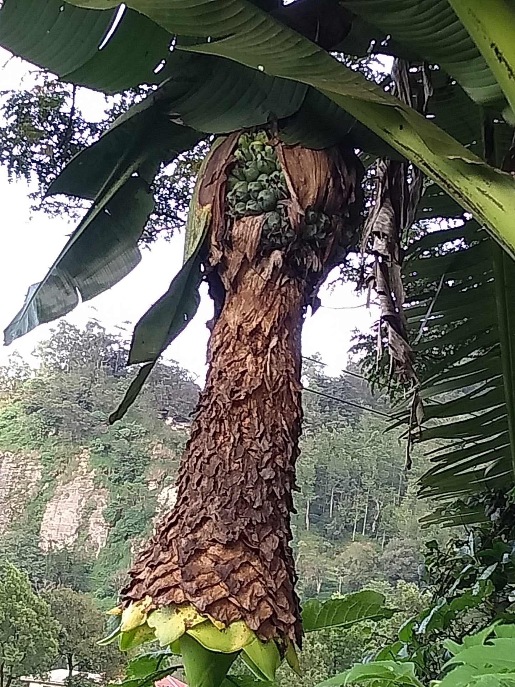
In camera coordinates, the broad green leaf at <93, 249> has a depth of 2.02 meters.
